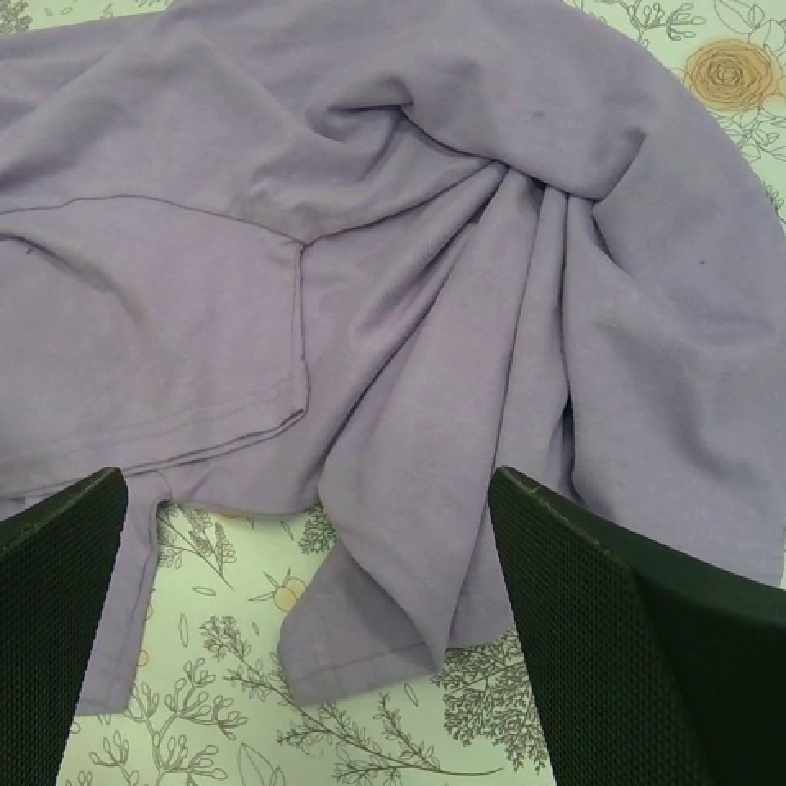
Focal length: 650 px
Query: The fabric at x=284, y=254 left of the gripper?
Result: yes
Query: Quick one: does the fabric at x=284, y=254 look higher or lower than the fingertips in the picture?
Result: higher
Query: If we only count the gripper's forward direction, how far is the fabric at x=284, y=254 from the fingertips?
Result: 175 mm
